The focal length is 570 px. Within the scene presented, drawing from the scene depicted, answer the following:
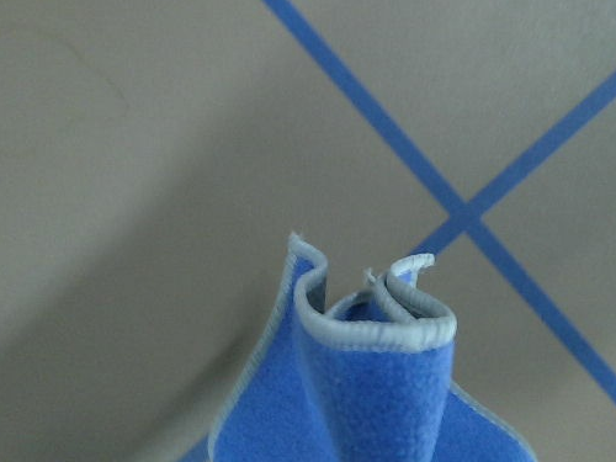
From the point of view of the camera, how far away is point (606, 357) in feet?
0.919

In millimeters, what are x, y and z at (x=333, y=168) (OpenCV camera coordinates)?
(13, -32, 288)

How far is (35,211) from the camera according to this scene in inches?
11.71

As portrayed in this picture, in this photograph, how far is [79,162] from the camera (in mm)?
296

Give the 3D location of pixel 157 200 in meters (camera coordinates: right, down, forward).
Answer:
(-0.077, -0.016, 0.294)

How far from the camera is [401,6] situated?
0.934 feet

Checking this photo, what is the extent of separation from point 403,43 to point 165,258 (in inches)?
6.37

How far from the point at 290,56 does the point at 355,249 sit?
0.103 metres

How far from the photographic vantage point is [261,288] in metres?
0.291

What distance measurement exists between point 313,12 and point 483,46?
0.087 meters

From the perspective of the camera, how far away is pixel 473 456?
19.8 centimetres

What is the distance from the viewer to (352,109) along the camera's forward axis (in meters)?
0.287

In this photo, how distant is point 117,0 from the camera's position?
29.3cm

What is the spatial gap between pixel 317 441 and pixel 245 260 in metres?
0.125

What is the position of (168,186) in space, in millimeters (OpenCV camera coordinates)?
(-71, -23, 293)

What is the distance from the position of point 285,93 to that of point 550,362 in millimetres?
191

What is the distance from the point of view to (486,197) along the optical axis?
11.15 inches

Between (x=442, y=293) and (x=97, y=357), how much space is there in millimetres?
179
